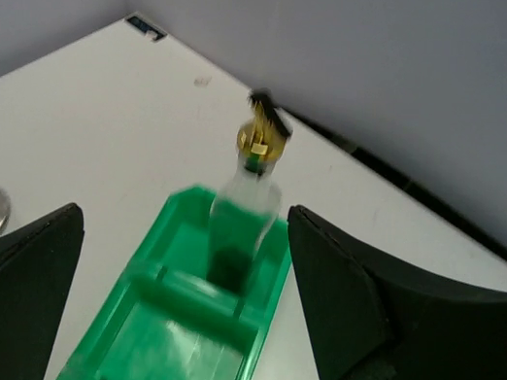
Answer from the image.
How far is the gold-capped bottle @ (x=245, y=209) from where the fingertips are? From the fingertips, the distance to the gold-capped bottle @ (x=245, y=209) comes to 7.2 inches.
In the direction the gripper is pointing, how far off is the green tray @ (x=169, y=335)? Moving straight along its axis, the tool tip reaches the level of the green tray @ (x=169, y=335) after 2.0 inches.
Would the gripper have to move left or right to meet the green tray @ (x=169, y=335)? The lateral correction needed for the green tray @ (x=169, y=335) is to the left.
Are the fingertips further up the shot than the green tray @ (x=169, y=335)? Yes.
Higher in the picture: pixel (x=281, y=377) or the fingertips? In the picture, the fingertips appear higher than pixel (x=281, y=377).
